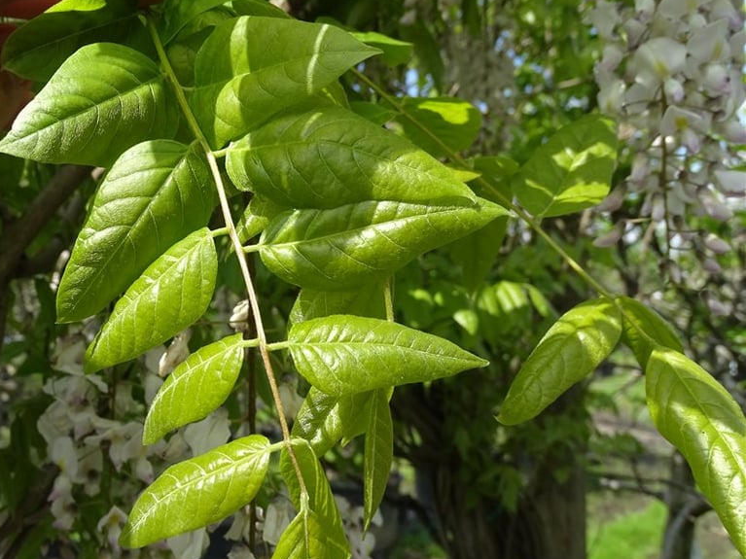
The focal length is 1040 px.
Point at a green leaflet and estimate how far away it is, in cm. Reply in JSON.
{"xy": [337, 163], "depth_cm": 22.6}
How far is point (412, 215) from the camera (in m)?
0.222
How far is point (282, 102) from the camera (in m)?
0.235
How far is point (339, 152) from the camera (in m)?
0.227
